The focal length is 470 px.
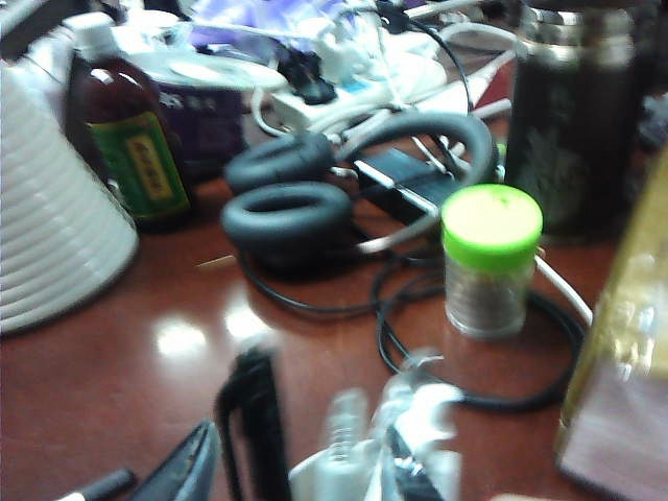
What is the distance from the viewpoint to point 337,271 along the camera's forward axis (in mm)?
359

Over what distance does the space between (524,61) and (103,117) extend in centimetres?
30.4

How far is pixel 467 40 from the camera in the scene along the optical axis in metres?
0.714

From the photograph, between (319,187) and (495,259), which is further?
(319,187)

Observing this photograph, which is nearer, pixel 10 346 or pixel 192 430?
pixel 192 430

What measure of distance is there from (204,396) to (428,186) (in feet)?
0.751

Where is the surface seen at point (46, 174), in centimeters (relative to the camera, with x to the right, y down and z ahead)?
(-21.1, -5.3, 34.3)

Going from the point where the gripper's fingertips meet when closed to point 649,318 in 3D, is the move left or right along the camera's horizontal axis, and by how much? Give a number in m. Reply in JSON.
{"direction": "right", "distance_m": 0.123}

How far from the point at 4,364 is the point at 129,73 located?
0.229 metres

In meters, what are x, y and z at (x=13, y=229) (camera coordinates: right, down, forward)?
(-0.223, -0.014, 0.325)

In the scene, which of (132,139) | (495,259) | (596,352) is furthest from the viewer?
(132,139)

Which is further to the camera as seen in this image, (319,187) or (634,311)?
(319,187)

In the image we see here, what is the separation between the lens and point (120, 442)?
10.45 inches

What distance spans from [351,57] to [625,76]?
35.7cm

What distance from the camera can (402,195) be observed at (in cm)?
38.4

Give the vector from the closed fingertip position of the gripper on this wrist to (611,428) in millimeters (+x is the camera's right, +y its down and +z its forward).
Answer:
(115, 33, 91)

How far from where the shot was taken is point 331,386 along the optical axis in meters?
0.278

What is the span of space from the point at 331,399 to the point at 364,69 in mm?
451

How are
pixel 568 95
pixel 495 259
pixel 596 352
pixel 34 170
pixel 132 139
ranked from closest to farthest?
pixel 596 352 < pixel 495 259 < pixel 568 95 < pixel 34 170 < pixel 132 139

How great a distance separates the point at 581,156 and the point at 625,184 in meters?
0.053

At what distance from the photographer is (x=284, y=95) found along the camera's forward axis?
1.895ft

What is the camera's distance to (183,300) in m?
0.356

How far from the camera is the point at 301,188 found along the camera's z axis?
0.373 m

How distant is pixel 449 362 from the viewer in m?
0.281

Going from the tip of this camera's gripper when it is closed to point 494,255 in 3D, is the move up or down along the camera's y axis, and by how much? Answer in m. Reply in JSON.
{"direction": "up", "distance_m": 0.034}

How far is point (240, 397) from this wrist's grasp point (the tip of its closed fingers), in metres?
0.020

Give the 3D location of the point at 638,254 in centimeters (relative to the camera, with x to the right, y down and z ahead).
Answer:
(12.7, 0.2, 20.4)
